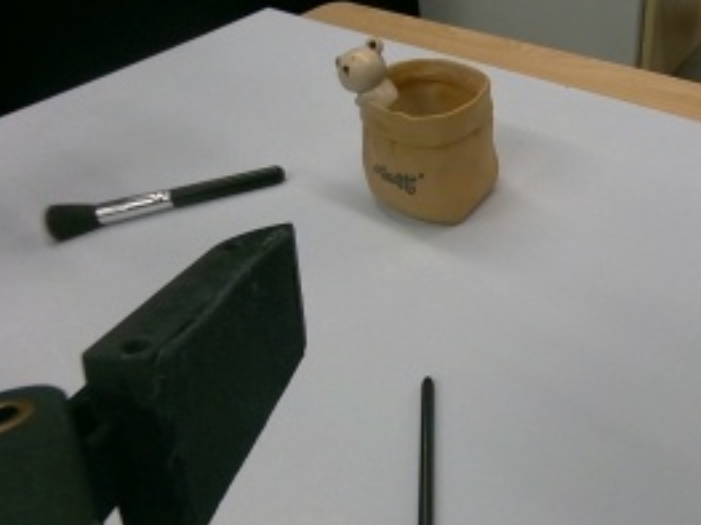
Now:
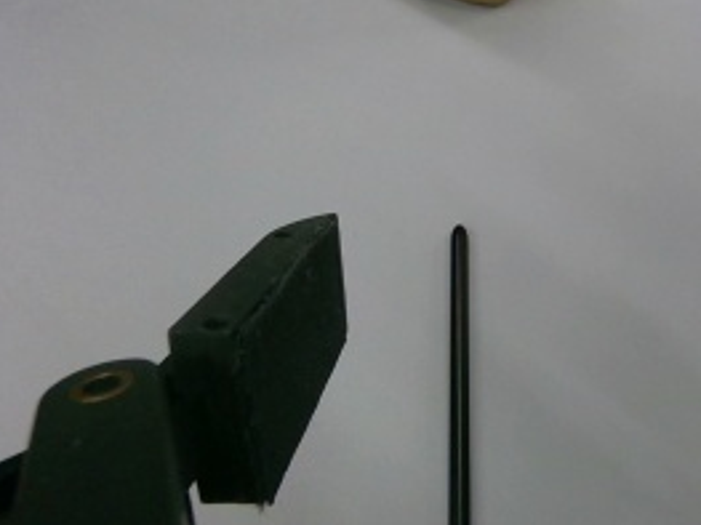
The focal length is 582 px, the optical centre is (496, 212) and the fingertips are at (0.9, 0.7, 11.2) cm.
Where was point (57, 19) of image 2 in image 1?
[150, 263]
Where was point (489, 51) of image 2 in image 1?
[452, 254]
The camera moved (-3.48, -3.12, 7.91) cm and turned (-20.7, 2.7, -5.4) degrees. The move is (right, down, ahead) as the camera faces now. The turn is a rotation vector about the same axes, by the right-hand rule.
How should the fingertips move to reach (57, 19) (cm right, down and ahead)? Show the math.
Match in image 1: (150, 263)
Lens distortion: small
Corrected for the turn = (150, 263) rotated by (20.7, -2.7, 5.4) degrees = (101, 9)
Disparity in x = 101 - 57 = 44 px
Pixels from centre = 101 - 496 = -395 px
Depth = (focal length * move right - pixels from centre * move ahead) / disparity = (582 * (-3.48) - (-395) * 7.91) / 44 = (-2025.36 - (-3124.45)) / 44 = 1099.09 / 44 = 25.0 cm
Right of the camera ≈ -19.2 cm
Down from the camera ≈ -8.4 cm
Offset = (right, down, depth) - fingertips = (-19.2, -8.4, 25.0) - (0.9, 0.7, 11.2) = (-20.1, -9.1, 13.8) cm
Would the fingertips close on that exact spot? no
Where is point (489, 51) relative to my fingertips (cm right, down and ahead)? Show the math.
Match in image 1: (452, 254)
Lens distortion: small
Corrected for the turn = (452, 254) rotated by (20.7, -2.7, 5.4) degrees = (428, 33)
Disparity in x = 428 - 489 = -61 px
Pixels from centre = 428 - 496 = -68 px
Depth = (focal length * move right - pixels from centre * move ahead) / disparity = (582 * (-3.48) - (-68) * 7.91) / (-61) = (-2025.36 - (-537.88)) / (-61) = -1487.48 / (-61) = 24.4 cm
Right of the camera = (x - centre x) * depth / focal length = (489 - 496) * 24.4 / 582 = -0.3 cm
Down from the camera = (y - centre y) * depth / focal length = (51 - 212) * 24.4 / 582 = -6.7 cm
Offset = (right, down, depth) - fingertips = (-0.3, -6.7, 24.4) - (0.9, 0.7, 11.2) = (-1.2, -7.4, 13.2) cm
Would the fingertips close on that exact spot? no
